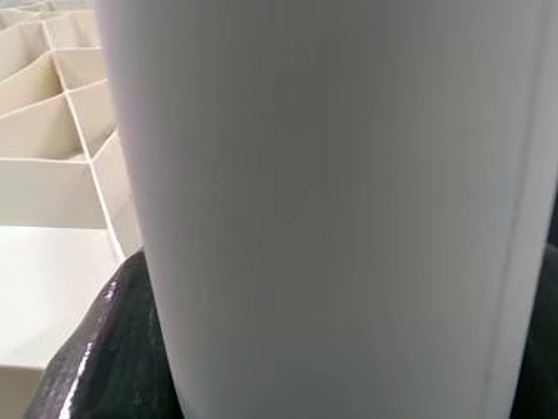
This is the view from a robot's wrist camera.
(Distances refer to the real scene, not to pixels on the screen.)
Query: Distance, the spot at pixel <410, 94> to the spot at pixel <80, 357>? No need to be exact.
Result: approx. 4 centimetres
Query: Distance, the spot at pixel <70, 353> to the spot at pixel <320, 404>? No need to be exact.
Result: approx. 3 centimetres
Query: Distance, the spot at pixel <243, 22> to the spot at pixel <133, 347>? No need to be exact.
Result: approx. 3 centimetres
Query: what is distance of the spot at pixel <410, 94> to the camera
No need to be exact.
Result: approx. 6 centimetres
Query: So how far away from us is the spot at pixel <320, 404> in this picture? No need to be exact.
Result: approx. 6 centimetres
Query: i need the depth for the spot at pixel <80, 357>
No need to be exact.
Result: approx. 6 centimetres
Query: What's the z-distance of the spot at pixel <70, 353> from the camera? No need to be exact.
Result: approx. 6 centimetres
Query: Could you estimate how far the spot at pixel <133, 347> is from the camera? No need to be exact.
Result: approx. 6 centimetres
